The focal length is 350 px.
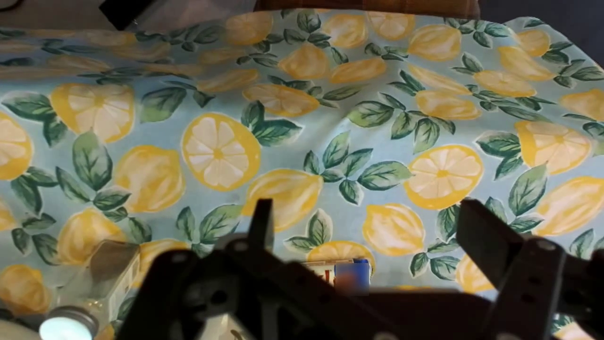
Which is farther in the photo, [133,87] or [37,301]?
[37,301]

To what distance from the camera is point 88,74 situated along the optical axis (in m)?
0.358

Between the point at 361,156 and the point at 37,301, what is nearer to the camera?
the point at 361,156

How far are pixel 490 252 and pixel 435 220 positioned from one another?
257mm

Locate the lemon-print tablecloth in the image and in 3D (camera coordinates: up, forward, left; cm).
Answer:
[330,132], at (3.7, 33.9, -2.5)

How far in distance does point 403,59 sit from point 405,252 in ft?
0.860

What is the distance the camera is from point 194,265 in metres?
0.105

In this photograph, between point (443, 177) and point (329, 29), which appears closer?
point (443, 177)

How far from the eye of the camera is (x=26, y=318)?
1.337ft

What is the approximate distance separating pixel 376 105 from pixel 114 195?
0.282 metres

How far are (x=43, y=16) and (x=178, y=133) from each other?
34.20 inches

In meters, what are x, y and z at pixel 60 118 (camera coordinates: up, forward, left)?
(0.048, 0.320, 0.226)

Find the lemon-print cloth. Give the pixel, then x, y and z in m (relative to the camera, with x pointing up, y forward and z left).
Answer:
(309,146), at (0.024, 0.341, -0.005)

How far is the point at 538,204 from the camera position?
0.375 metres

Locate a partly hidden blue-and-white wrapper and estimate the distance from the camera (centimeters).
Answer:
(340, 270), 38.6 centimeters

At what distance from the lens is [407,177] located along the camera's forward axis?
35.9 centimetres

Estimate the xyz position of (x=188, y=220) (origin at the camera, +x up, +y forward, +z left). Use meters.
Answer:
(-0.053, 0.370, 0.124)

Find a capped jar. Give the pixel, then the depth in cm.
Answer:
(99, 281), 32.8 cm

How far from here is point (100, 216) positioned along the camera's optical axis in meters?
0.359

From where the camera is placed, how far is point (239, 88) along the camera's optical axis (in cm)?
36.5

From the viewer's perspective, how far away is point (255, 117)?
331 mm
